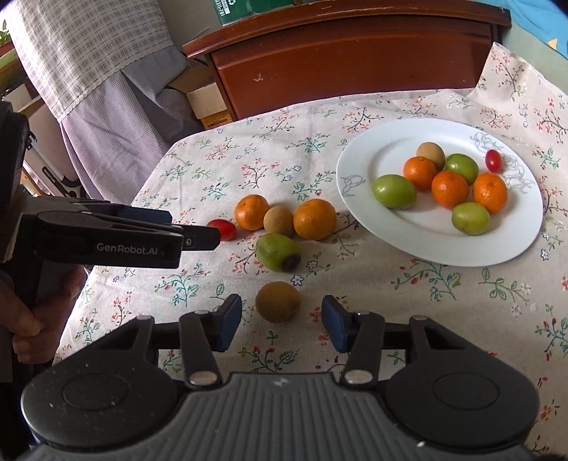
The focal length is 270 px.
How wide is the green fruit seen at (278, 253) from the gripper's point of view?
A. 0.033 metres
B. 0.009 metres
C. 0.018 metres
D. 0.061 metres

A

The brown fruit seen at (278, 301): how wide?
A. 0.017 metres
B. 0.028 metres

B

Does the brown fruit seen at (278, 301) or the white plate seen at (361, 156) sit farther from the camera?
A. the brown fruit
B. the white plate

B

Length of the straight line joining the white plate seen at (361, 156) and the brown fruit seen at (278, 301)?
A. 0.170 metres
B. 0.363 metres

A

